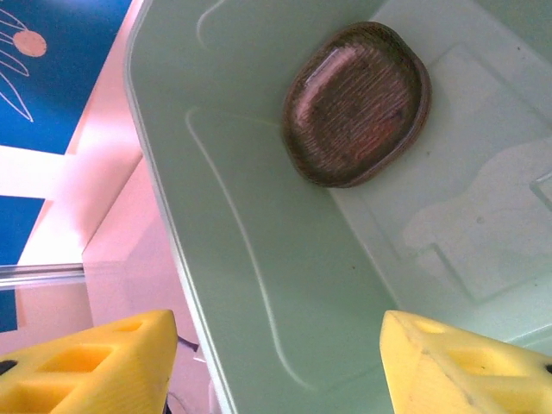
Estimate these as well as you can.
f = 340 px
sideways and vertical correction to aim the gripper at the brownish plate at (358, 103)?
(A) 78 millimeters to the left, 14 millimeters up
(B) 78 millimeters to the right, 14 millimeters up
(B) 78 millimeters to the right, 14 millimeters up
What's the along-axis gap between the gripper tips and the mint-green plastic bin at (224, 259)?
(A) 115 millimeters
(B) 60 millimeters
(A) 115 millimeters
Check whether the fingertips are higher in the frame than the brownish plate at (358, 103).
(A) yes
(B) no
(B) no
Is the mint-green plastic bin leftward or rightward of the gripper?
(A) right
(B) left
(B) left
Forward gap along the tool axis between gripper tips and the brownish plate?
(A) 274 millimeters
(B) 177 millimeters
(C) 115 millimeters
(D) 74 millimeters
(A) 274 millimeters
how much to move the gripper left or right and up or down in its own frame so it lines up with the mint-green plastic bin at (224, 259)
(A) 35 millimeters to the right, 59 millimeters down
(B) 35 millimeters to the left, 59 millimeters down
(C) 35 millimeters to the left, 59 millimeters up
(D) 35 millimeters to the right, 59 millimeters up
(B) 35 millimeters to the left, 59 millimeters down
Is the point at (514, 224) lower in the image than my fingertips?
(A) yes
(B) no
(B) no
